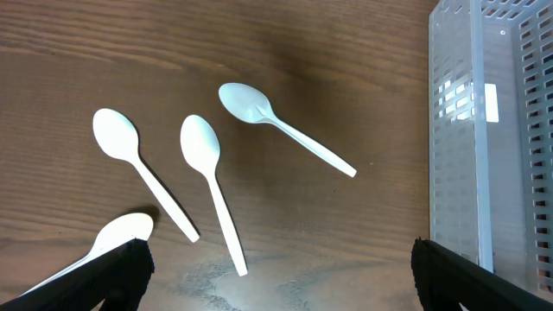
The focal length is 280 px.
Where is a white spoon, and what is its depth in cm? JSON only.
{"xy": [200, 146], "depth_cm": 28.6}
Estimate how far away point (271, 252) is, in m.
0.28
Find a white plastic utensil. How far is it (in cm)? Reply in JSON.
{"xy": [116, 134], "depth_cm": 28.4}
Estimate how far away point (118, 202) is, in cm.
27.5
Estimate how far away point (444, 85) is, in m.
0.28
